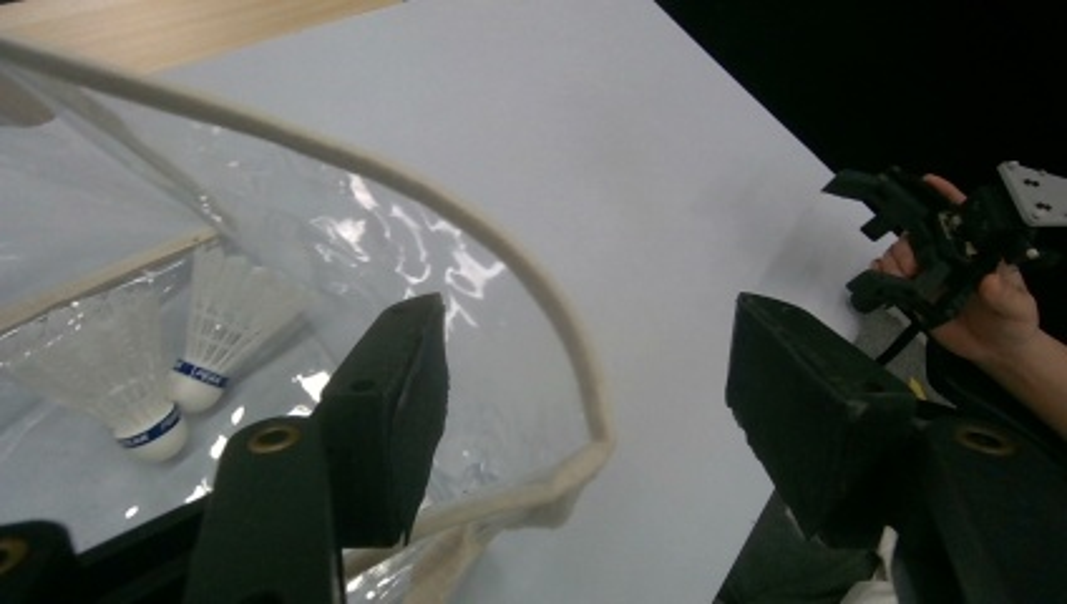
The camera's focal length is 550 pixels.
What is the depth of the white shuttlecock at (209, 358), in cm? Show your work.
Actual size ≈ 7.8 cm
Edges: (184, 408), (255, 267)
Size in pixels = √((255 − 184)² + (408 − 267)²) = 158 px
Distance from the camera = focal length × actual size ÷ size in pixels = 550 × 7.8 ÷ 158 = 27.2 cm
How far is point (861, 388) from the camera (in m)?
0.07
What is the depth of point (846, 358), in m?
0.08
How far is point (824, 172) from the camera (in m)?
0.61
